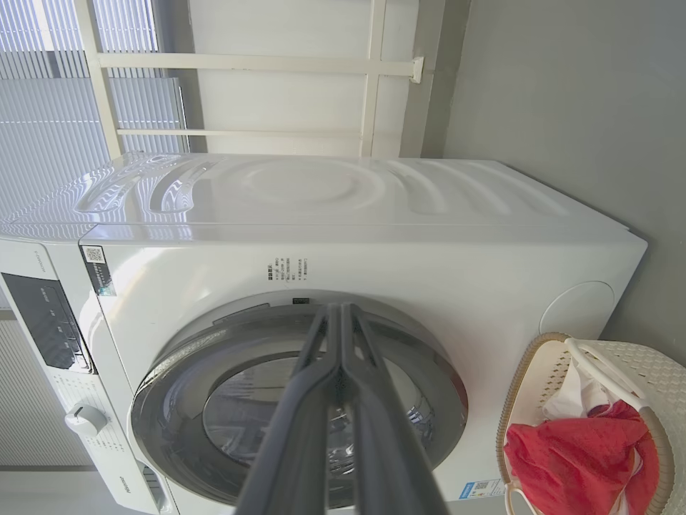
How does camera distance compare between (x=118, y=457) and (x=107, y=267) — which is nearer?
(x=107, y=267)

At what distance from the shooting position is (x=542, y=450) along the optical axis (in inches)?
16.61

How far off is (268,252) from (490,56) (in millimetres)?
727

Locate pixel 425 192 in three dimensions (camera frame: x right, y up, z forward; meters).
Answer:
(0.128, 0.099, 0.541)

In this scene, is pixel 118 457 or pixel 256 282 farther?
pixel 118 457

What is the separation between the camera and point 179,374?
1.313ft

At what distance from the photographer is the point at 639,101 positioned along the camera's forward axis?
17.45 inches

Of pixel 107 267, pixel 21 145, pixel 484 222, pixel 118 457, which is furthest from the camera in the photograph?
pixel 21 145

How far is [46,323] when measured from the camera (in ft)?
1.368

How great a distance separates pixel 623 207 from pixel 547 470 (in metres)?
0.351

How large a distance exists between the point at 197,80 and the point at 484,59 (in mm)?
781

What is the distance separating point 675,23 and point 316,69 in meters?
0.791

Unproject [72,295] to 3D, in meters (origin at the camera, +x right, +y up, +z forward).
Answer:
(-0.317, -0.045, 0.393)

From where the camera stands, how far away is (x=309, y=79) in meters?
1.027

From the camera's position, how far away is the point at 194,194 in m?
0.489

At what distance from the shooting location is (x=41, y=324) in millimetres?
417

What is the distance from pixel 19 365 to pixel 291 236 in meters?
1.733

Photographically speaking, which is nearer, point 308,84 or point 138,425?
point 138,425

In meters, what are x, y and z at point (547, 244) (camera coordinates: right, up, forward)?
(0.236, 0.015, 0.406)

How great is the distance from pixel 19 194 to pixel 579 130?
153.2 centimetres

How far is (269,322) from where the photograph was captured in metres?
0.375

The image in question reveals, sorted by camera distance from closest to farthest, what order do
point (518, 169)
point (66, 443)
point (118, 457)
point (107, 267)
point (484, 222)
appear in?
1. point (107, 267)
2. point (484, 222)
3. point (118, 457)
4. point (518, 169)
5. point (66, 443)

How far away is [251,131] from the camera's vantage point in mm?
1059
